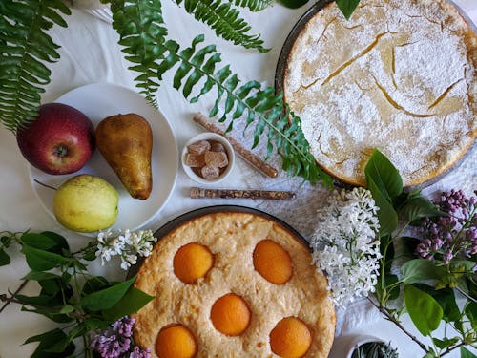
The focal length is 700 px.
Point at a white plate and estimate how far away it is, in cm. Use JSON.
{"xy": [98, 165], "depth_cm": 83.9}
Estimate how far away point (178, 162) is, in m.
0.84
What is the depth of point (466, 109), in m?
0.85
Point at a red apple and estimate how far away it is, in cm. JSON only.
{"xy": [57, 139], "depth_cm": 77.0}
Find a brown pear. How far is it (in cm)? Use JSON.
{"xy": [128, 151], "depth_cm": 79.3}
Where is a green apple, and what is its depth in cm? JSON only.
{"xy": [86, 203], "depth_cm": 77.9}
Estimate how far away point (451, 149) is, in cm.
84.5
